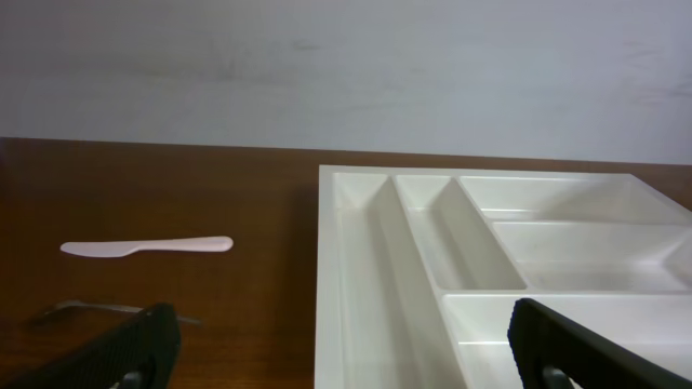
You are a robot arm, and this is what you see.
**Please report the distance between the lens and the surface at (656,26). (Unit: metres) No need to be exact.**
Around 0.55 metres.

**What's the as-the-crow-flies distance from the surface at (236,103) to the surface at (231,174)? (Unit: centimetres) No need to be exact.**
Around 14 centimetres.

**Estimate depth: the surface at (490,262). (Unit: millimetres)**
Around 340 millimetres.

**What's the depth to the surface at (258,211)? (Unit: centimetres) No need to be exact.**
Around 44 centimetres.

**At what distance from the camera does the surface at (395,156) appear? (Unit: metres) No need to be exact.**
Around 0.62 metres.

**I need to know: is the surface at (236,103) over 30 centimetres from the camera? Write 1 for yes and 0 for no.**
1

